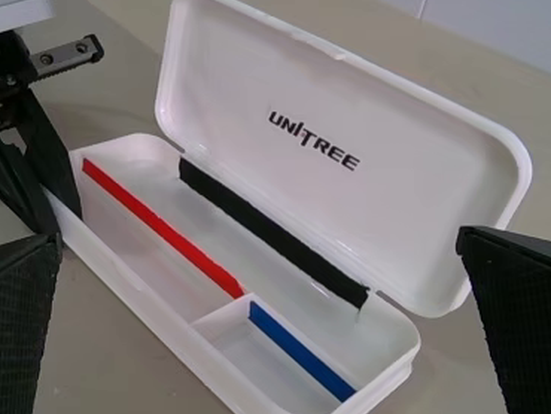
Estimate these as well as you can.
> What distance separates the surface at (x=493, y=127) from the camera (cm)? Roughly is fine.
24 centimeters
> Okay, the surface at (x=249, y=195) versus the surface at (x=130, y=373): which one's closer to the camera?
the surface at (x=130, y=373)
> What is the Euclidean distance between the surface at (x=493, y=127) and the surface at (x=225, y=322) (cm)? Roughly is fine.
14 centimeters
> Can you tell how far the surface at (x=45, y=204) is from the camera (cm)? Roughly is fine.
28 centimeters
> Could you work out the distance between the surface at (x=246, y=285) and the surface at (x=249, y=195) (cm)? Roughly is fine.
6 centimeters
